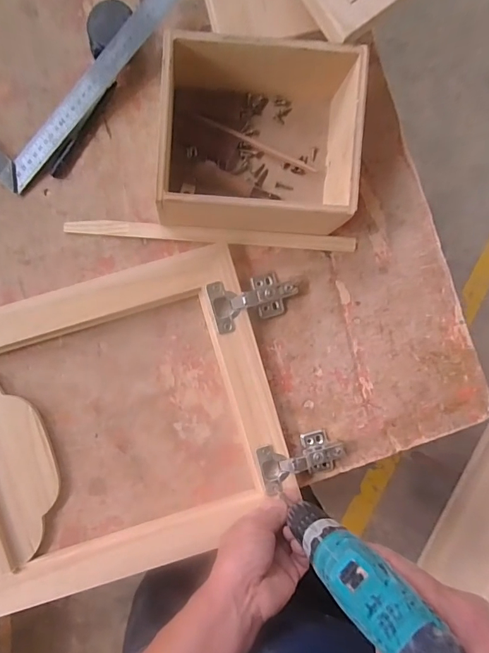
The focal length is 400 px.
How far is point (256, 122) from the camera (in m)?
0.405
